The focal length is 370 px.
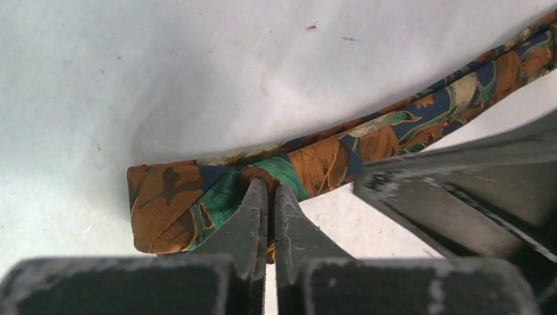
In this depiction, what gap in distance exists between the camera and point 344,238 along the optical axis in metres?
0.27

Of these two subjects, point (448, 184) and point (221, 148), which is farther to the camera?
point (221, 148)

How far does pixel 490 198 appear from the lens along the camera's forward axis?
142mm

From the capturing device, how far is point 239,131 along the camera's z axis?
0.613 ft

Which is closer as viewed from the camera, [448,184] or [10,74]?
[10,74]

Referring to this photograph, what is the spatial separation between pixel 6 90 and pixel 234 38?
0.09 metres

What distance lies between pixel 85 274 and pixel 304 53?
0.591 feet

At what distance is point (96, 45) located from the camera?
13.7 cm

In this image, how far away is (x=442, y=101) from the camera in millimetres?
271

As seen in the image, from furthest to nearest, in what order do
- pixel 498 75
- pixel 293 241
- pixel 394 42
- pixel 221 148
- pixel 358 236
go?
pixel 498 75, pixel 358 236, pixel 394 42, pixel 221 148, pixel 293 241

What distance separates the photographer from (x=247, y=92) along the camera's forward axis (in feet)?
0.60

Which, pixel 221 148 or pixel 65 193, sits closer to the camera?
pixel 65 193

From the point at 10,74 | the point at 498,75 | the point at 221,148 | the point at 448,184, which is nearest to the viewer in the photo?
the point at 10,74

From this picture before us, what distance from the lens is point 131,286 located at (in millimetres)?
33

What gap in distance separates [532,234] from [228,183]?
12.4 centimetres

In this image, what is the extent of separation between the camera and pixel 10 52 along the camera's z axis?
0.400 ft

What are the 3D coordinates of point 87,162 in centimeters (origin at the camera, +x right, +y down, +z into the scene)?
(-7.6, 0.2, 14.7)

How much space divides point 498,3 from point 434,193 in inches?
10.00

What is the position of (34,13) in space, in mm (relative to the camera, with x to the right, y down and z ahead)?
(-82, -49, 123)

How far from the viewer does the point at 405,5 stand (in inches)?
9.35

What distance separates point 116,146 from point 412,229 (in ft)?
0.41

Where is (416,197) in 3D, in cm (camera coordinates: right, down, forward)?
(5.5, 1.6, 14.9)

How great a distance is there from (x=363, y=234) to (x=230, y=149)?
14.3 centimetres
